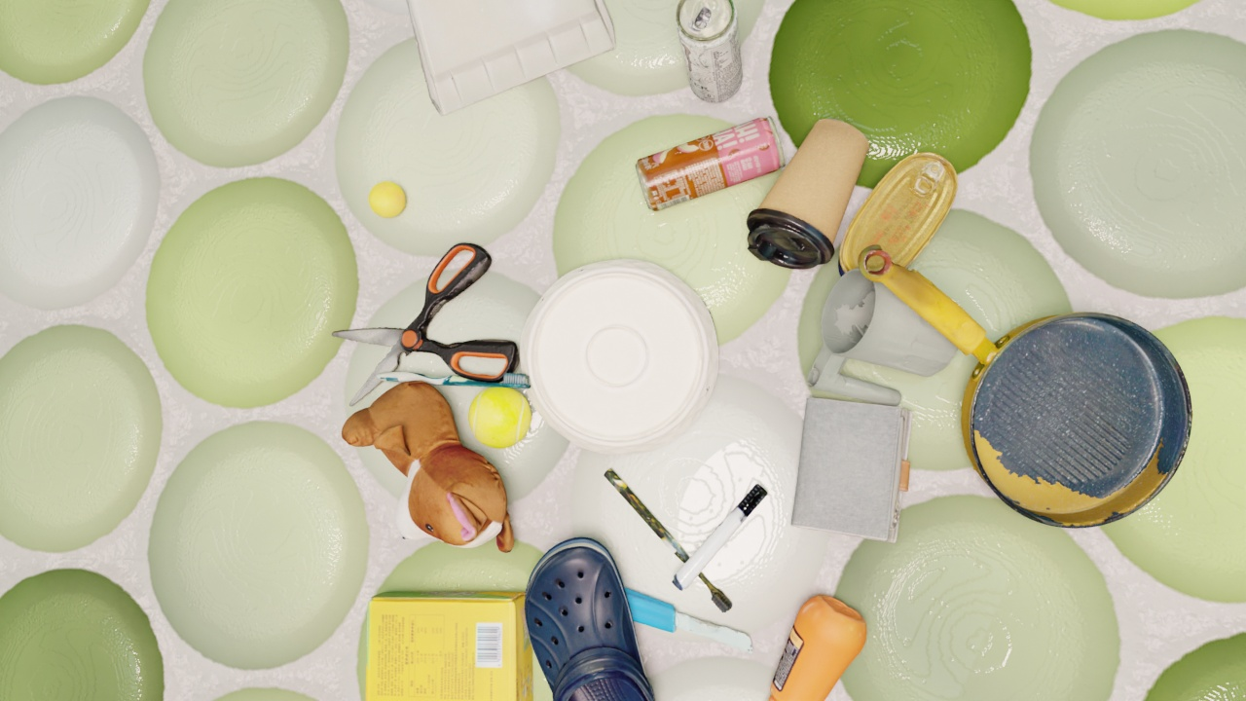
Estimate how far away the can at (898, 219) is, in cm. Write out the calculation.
Edge pixels: (928, 152), (842, 273)
Real span ~ 14.8 cm
Apparent span = sqrt((928 - 842)**2 + (273 - 152)**2) = 148 px
Focal length ~ 890 px
Distance = focal length * real span / apparent span = 890 * 14.8 / 148 = 89.0 cm
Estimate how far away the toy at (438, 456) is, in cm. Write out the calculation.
Edge pixels: (380, 394), (507, 551)
Real span ~ 20.1 cm
Apparent span = sqrt((507 - 380)**2 + (551 - 394)**2) = 202 px
Distance = focal length * real span / apparent span = 890 * 20.1 / 202 = 88.6 cm
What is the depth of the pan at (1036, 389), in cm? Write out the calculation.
Edge pixels: (861, 273), (1181, 368)
Real span ~ 29.8 cm
Apparent span = sqrt((1181 - 861)**2 + (368 - 273)**2) = 334 px
Distance = focal length * real span / apparent span = 890 * 29.8 / 334 = 79.4 cm
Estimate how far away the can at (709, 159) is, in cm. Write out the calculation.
Edge pixels: (641, 187), (778, 140)
Real span ~ 15.1 cm
Apparent span = sqrt((778 - 641)**2 + (187 - 140)**2) = 145 px
Distance = focal length * real span / apparent span = 890 * 15.1 / 145 = 92.7 cm
